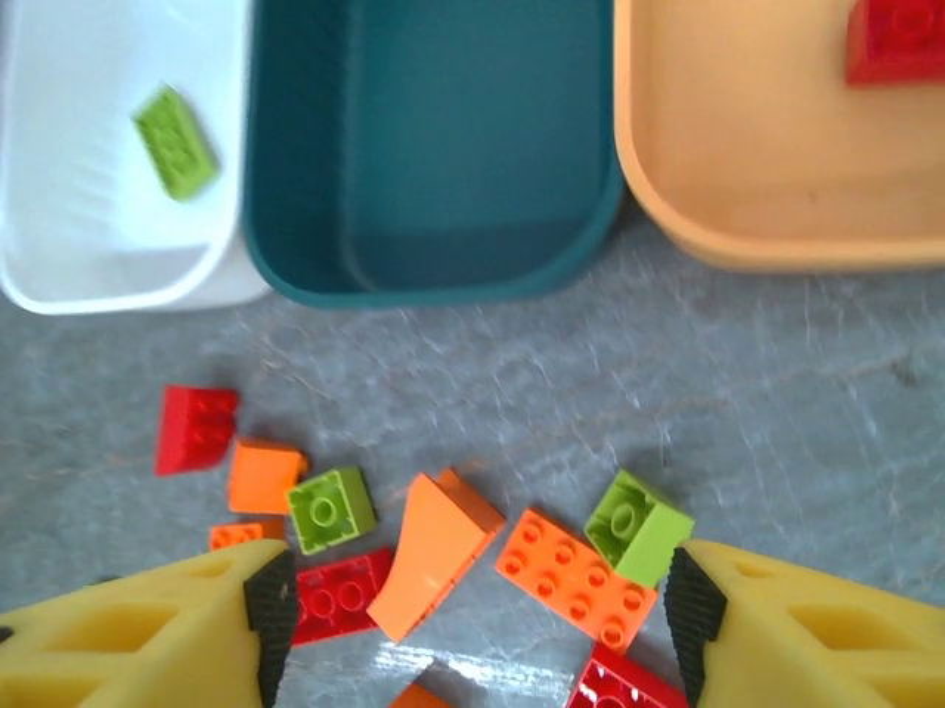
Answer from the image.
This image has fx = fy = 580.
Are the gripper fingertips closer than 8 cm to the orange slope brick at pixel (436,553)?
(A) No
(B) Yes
(A)
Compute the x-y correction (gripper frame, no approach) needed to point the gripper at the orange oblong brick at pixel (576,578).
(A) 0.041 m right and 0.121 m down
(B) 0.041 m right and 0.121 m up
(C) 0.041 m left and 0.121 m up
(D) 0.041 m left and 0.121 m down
(A)
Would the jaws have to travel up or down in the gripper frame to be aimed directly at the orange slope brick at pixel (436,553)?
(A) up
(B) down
(B)
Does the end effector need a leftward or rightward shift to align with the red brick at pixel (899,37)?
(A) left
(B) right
(B)
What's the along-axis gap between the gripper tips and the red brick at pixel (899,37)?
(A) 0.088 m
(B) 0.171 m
(B)
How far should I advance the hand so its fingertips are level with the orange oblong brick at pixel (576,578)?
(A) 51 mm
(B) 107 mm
(B)
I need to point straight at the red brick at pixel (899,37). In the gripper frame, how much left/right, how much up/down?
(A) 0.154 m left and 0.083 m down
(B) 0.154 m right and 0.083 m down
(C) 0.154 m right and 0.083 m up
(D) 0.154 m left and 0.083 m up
(C)
